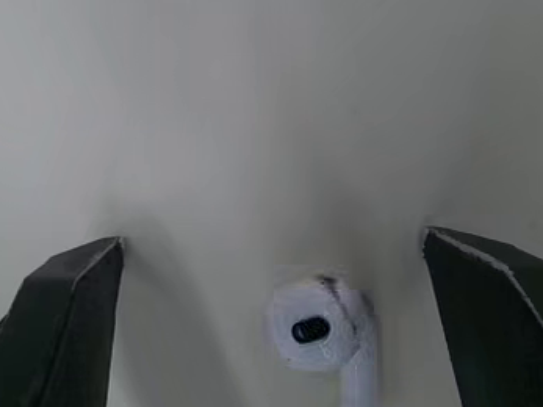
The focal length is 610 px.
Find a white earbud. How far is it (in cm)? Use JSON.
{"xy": [323, 329], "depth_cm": 10.0}
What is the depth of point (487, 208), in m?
0.10
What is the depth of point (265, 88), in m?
0.09
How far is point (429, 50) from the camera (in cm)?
8.9
